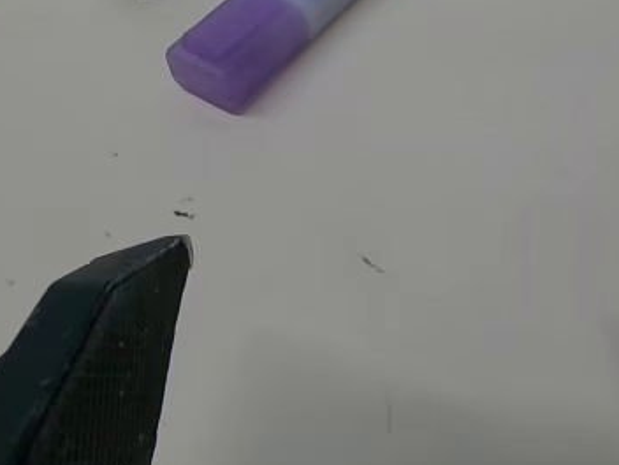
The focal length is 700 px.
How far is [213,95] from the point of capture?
0.651 feet

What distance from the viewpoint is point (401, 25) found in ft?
0.712

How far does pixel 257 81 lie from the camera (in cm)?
19.9

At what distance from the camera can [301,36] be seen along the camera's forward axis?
20.6 centimetres

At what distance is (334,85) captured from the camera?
0.674 ft

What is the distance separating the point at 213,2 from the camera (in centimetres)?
22.9

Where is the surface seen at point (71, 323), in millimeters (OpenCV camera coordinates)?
(-24, 9, 73)

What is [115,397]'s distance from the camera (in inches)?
3.01

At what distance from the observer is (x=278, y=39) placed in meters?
0.200

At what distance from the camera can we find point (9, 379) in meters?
0.067

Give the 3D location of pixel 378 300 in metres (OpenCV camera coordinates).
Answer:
(0.015, 0.015, 0.153)
